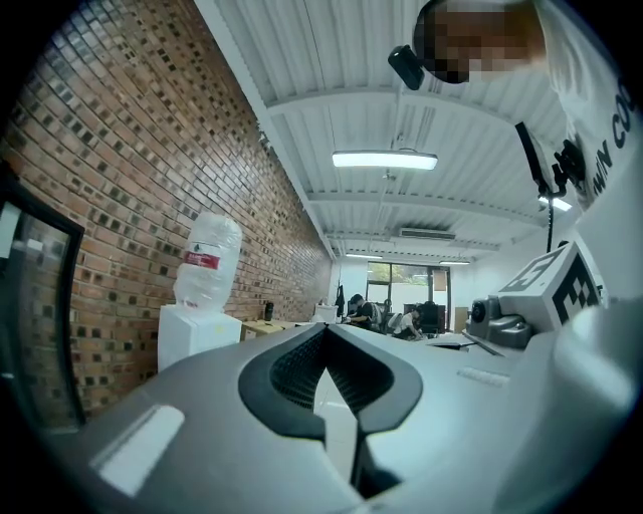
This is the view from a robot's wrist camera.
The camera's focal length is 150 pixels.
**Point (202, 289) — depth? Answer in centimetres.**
About 50.8 cm.

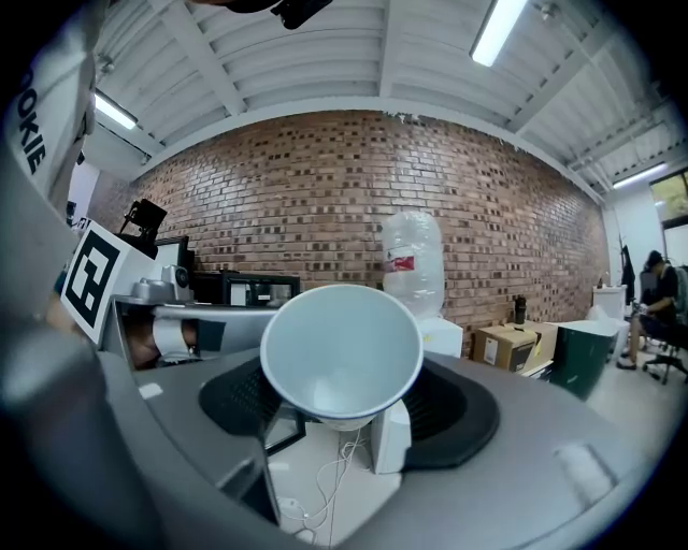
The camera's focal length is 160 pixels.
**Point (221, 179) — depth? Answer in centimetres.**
About 103.9 cm.

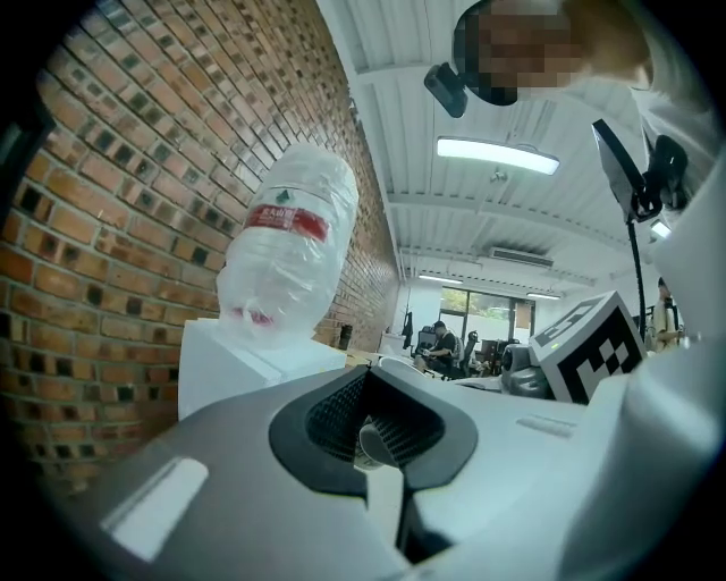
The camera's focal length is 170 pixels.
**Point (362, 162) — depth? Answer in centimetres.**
About 128.8 cm.

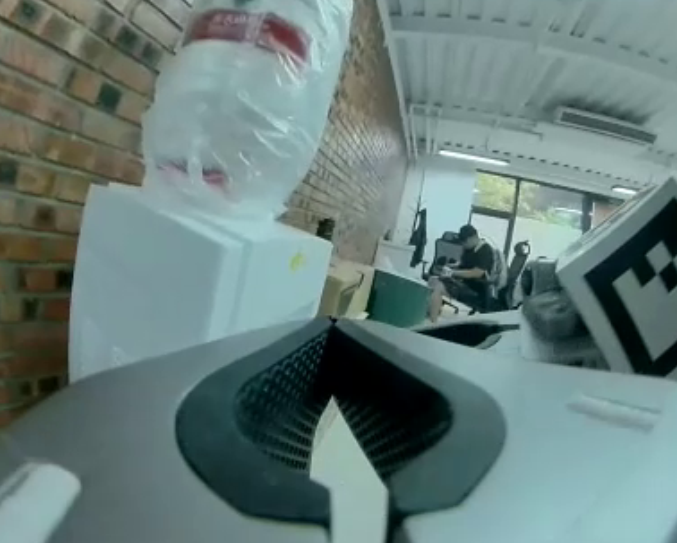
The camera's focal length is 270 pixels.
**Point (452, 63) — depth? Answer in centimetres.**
About 227.2 cm.

